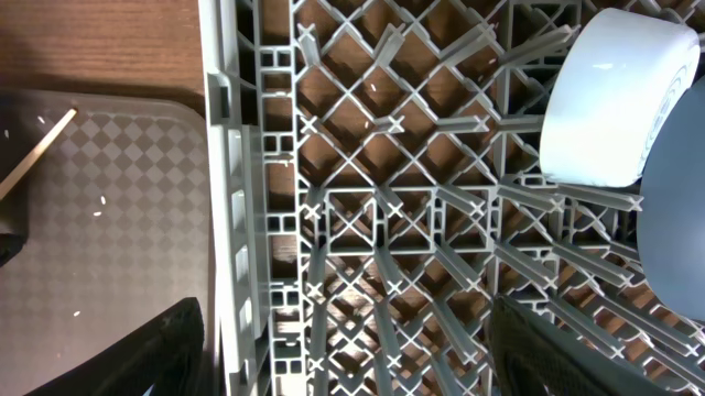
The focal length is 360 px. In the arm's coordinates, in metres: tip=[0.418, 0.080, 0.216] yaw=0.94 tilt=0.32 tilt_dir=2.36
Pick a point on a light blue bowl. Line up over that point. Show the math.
Light blue bowl: at (615, 99)
Spot straight below the gripper: (337, 209)
Error right in the image ≈ 0.155 m
Error up in the image ≈ 0.078 m
Image right, in the arm's axes = (cos(yaw), sin(yaw)) = (cos(0.94), sin(0.94)) = (0.590, 0.808)
Image up, in the arm's axes = (-sin(yaw), cos(yaw)) = (-0.808, 0.590)
Move = error right × image right + error up × image up = 0.155 × (0.590, 0.808) + 0.078 × (-0.808, 0.590) = (0.028, 0.171) m
Goal = tip + move = (0.418, 0.080) + (0.028, 0.171) = (0.446, 0.251) m
Length of the move = √(0.028² + 0.171²) = 0.173 m
Lined up already (within 0.02 m)? 0.173 ≥ 0.02, so no
